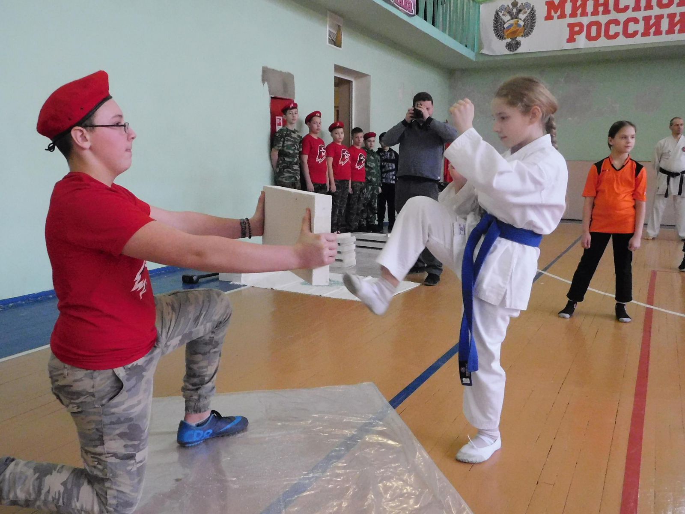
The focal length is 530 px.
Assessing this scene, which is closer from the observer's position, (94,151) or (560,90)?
(94,151)

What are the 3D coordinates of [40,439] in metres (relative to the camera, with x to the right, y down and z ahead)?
(-1.13, 0.68, 1.97)

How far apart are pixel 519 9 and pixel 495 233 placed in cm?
960

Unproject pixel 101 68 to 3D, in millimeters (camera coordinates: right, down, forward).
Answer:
(-1895, -1482, 4137)

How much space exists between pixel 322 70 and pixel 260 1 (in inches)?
55.7

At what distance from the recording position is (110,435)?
4.53 ft

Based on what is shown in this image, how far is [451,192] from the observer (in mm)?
2051

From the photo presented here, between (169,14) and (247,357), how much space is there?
136 inches

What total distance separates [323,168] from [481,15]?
5.88 m

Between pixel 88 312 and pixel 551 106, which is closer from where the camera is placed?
pixel 88 312

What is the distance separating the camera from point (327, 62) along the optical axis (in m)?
7.15

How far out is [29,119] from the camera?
12.2 feet

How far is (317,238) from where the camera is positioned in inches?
54.7

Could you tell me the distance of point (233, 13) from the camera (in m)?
5.45

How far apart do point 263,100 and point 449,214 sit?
4.55 metres

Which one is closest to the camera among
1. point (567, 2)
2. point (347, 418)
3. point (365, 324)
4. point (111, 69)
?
point (347, 418)

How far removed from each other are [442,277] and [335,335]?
2052mm

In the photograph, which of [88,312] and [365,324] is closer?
[88,312]

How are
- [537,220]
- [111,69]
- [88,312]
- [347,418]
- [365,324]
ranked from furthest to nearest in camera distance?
[111,69], [365,324], [347,418], [537,220], [88,312]

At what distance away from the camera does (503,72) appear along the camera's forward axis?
11.2m

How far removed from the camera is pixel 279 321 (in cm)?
347

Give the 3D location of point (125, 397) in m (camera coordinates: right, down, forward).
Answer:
(-0.58, 0.37, 1.40)

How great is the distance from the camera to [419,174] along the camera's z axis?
4.56 metres
